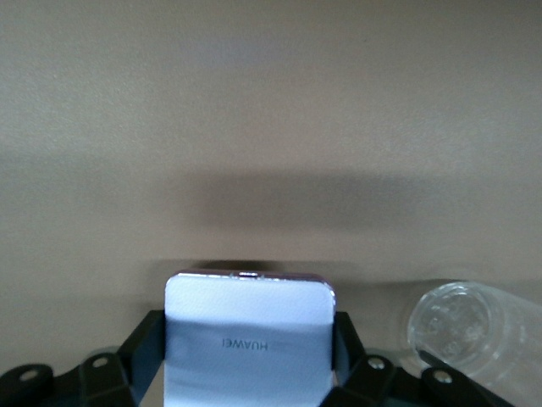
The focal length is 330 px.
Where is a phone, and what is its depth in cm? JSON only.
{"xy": [249, 335], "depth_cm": 14.1}
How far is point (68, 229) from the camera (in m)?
0.160
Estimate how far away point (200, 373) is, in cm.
14.2
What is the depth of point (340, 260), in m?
0.181
